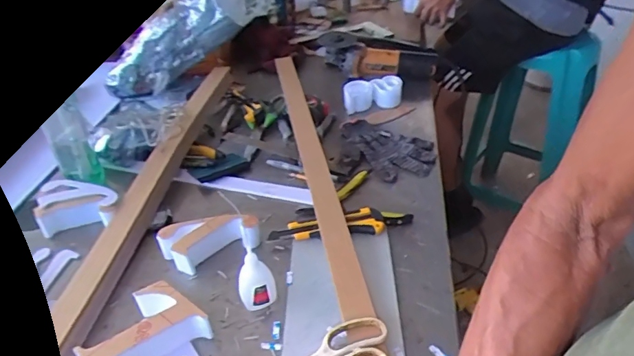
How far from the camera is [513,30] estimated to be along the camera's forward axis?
1.316 m

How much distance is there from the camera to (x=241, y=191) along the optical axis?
776 mm

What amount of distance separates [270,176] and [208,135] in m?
0.203

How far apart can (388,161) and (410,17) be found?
0.766 meters

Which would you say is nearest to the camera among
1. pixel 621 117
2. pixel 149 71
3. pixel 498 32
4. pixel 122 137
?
pixel 621 117

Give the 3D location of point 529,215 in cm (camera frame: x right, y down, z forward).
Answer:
(16.6, 2.9, 36.4)

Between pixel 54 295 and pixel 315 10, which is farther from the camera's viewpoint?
pixel 315 10

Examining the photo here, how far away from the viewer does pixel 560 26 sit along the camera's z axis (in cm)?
130.1

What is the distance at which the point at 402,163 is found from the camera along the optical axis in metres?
0.820

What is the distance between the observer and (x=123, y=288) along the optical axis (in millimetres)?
628

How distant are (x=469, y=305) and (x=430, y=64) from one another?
781 mm

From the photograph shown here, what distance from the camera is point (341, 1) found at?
58.48 inches

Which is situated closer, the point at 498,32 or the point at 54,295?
the point at 54,295

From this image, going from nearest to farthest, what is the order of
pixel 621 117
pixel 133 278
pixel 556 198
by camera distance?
pixel 621 117, pixel 556 198, pixel 133 278

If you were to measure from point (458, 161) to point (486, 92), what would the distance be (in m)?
0.236

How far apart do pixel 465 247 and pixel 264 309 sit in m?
1.273

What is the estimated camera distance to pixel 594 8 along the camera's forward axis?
1.347 meters

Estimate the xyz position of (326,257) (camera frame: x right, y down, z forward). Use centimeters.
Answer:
(1.3, 10.9, 63.8)

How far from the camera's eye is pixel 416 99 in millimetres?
1083

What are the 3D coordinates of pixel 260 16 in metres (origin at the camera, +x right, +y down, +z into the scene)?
(-0.129, -0.370, 1.072)

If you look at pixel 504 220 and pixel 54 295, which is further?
pixel 504 220

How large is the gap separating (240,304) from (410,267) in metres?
0.232

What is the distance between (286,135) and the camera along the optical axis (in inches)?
35.43
